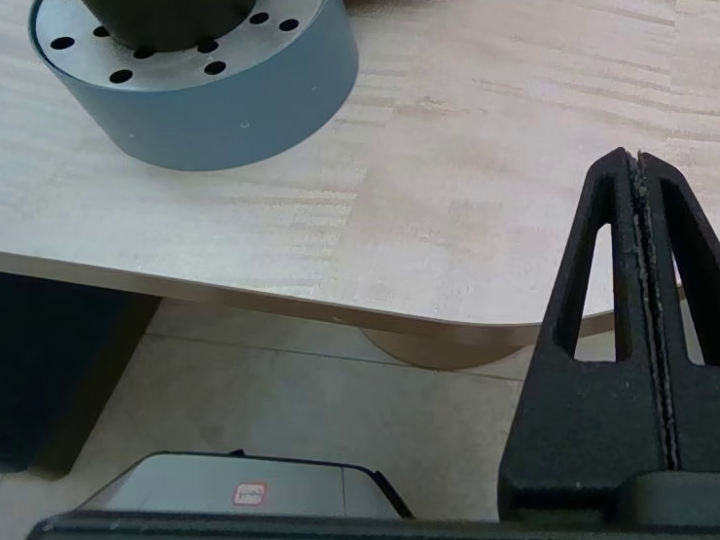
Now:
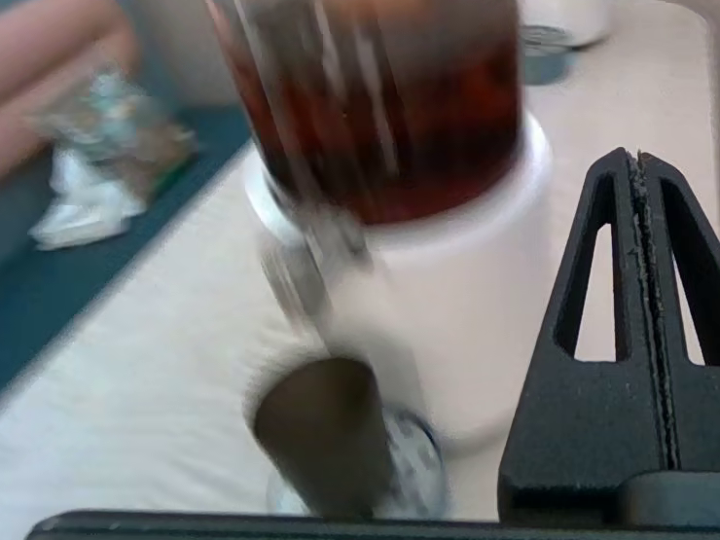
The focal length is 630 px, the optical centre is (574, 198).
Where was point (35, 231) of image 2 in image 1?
out of view
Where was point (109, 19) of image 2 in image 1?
out of view
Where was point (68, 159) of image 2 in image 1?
out of view
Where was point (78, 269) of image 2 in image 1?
out of view
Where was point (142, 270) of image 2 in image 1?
out of view
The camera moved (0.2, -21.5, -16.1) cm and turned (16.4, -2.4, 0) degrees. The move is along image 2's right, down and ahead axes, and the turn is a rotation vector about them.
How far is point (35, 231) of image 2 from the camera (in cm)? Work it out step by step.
Same point in image 1: out of view, so can't triangulate
Depth ≈ 125.7 cm
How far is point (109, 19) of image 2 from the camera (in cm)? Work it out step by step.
Same point in image 1: out of view, so can't triangulate
Depth ≈ 135.1 cm
